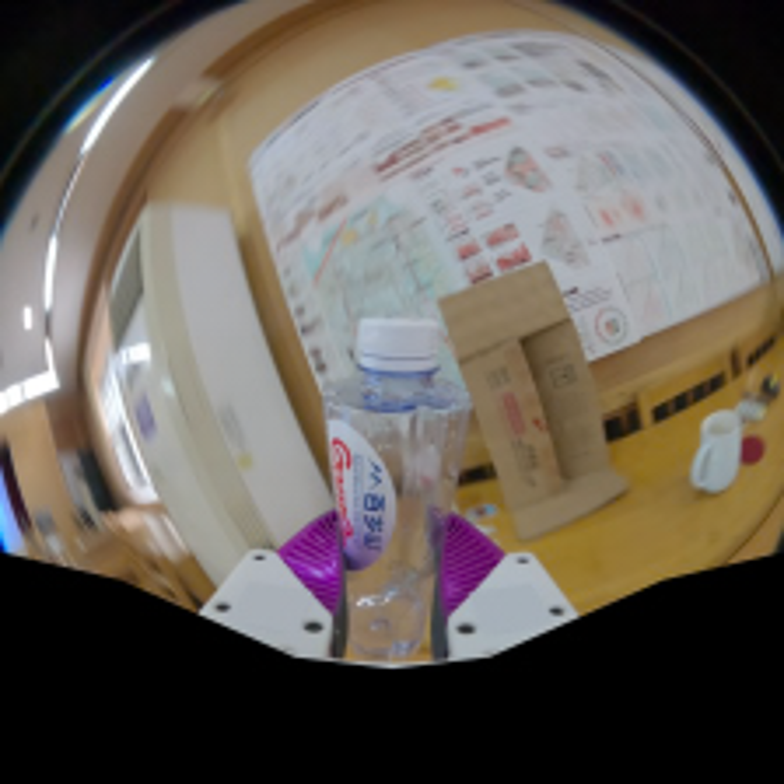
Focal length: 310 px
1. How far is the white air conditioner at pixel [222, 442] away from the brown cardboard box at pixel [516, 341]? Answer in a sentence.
The brown cardboard box at pixel [516, 341] lies at a distance from the white air conditioner at pixel [222, 442] of about 67cm.
